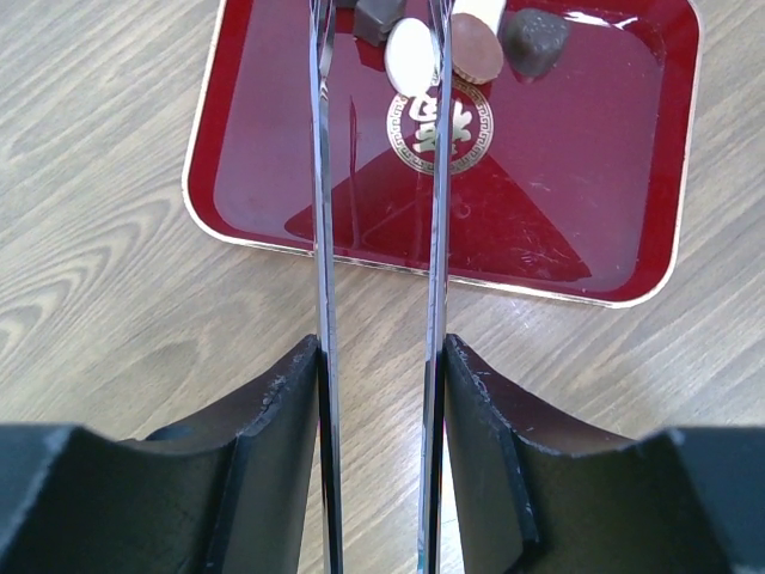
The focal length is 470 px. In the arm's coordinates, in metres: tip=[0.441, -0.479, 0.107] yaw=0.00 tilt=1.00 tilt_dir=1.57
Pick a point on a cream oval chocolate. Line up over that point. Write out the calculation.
Cream oval chocolate: at (411, 56)
Spot straight below the gripper: (384, 346)
Gap right in the image ≈ 0.014 m
Gap up in the image ≈ 0.138 m
Image right, in the arm's axes = (cos(yaw), sin(yaw)) = (cos(0.00), sin(0.00)) = (1.000, 0.000)
Image up, in the arm's axes = (-sin(yaw), cos(yaw)) = (0.000, 1.000)
Move = gap right × image right + gap up × image up = 0.014 × (1.000, 0.000) + 0.138 × (0.000, 1.000) = (0.014, 0.138) m
Goal = tip + move = (0.441, -0.479) + (0.014, 0.138) = (0.455, -0.341) m
Distance to move = √(0.014² + 0.138²) = 0.139 m
Lined up to begin with (within 0.02 m)? 0.139 ≥ 0.02, so no
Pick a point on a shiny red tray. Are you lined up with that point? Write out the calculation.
Shiny red tray: at (574, 215)
Spot straight below the gripper: (384, 346)
Gap right in the image ≈ 0.094 m
Gap up in the image ≈ 0.063 m
Image right, in the arm's axes = (cos(yaw), sin(yaw)) = (cos(0.00), sin(0.00)) = (1.000, 0.000)
Image up, in the arm's axes = (-sin(yaw), cos(yaw)) = (0.000, 1.000)
Move = gap right × image right + gap up × image up = 0.094 × (1.000, 0.000) + 0.063 × (0.000, 1.000) = (0.094, 0.063) m
Goal = tip + move = (0.441, -0.479) + (0.094, 0.063) = (0.535, -0.416) m
Distance to move = √(0.094² + 0.063²) = 0.113 m
Lined up (within 0.02 m)? 0.113 ≥ 0.02, so no
